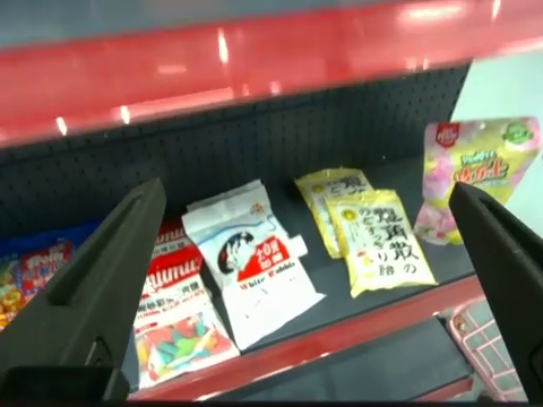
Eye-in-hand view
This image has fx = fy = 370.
| distance camera to the spot at pixel (24, 241) | 57.0 centimeters |
| distance camera to the spot at pixel (39, 311) | 7.8 centimeters |
| distance camera to the spot at pixel (155, 111) | 19.3 centimeters |
| distance camera to the spot at pixel (500, 183) | 53.7 centimeters |
| distance camera to the spot at pixel (229, 98) | 20.2 centimeters |
| distance camera to the spot at pixel (24, 260) | 54.3 centimeters |
